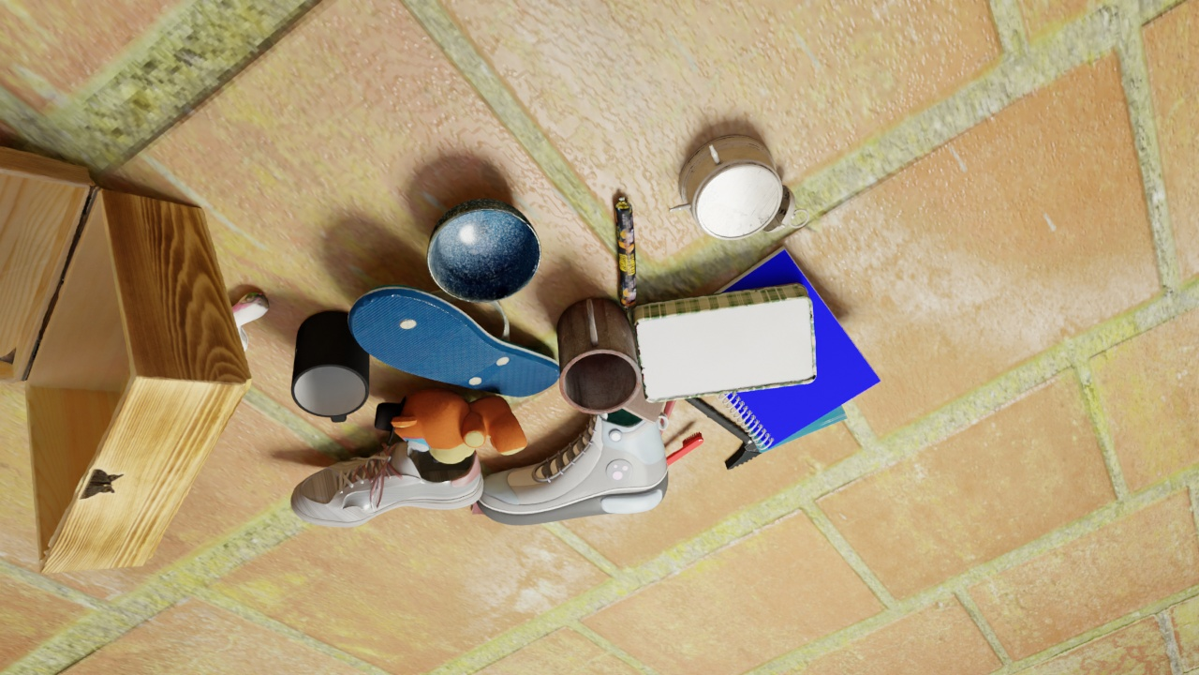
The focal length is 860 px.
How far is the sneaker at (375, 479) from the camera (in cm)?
105.5
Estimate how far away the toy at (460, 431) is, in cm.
101.0
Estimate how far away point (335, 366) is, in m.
0.897
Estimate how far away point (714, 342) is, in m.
0.971
